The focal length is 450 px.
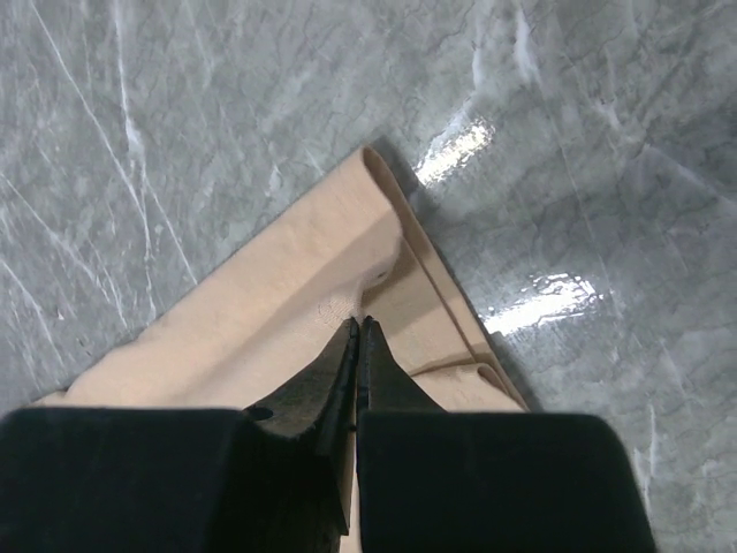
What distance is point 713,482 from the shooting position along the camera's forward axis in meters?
0.165

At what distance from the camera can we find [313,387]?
89 mm

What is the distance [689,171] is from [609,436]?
13.3 cm

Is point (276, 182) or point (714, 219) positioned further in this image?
point (276, 182)

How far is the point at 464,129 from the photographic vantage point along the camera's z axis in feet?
0.533

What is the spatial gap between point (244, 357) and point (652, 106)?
234mm

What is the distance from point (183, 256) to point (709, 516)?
0.284 metres

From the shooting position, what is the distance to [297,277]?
0.732 ft

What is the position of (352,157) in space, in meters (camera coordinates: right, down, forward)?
(-0.010, -0.047, 0.183)

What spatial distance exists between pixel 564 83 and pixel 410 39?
0.183 feet

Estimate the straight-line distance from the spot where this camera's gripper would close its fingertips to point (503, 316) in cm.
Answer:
6.5

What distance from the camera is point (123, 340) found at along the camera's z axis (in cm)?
35.4

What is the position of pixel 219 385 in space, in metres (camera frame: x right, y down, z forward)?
(-0.104, 0.073, 0.296)

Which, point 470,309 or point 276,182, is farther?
point 276,182

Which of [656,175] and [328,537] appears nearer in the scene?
[328,537]

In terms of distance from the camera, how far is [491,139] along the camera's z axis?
15.9cm

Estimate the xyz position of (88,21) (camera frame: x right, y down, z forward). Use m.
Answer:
(-0.154, -0.134, 0.238)

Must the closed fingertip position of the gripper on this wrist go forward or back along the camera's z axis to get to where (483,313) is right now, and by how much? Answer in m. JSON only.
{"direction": "forward", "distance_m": 0.037}

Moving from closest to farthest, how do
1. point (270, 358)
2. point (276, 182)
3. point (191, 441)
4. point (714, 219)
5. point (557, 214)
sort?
1. point (191, 441)
2. point (714, 219)
3. point (557, 214)
4. point (276, 182)
5. point (270, 358)

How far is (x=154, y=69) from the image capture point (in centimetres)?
22.7

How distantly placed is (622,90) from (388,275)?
0.108 metres

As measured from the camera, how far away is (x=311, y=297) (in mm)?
223

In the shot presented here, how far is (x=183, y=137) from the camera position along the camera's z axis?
0.235 m

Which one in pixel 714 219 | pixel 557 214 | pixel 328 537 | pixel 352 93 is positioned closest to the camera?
pixel 328 537

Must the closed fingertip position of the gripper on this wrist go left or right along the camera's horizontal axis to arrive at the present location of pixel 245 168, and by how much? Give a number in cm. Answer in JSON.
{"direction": "left", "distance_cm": 5.9}

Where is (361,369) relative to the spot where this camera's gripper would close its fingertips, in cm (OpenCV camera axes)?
(0.1, 0.3, -4.5)

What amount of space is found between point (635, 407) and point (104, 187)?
0.316 meters
